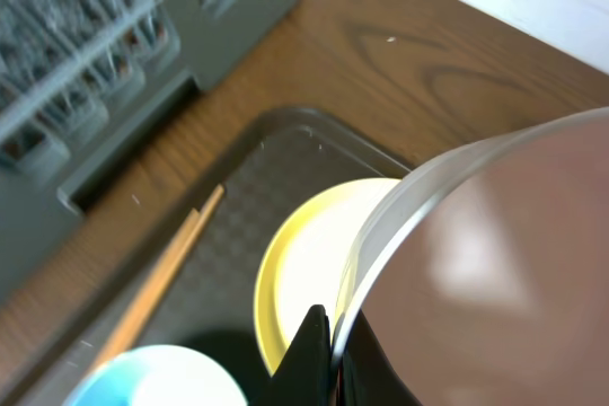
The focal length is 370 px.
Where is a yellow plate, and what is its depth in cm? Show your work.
Position in the image: (306, 253)
Edges: (265, 365), (347, 182)
Span in pixels = sqrt((347 - 265)**2 + (365 - 182)**2) = 201 px
Actual span ~ 14.6 cm
Distance = focal length * actual span / span in pixels = 370 * 14.6 / 201 = 26.9 cm
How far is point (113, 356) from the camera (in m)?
0.264
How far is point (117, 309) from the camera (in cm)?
27.7
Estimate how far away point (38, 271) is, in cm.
29.1
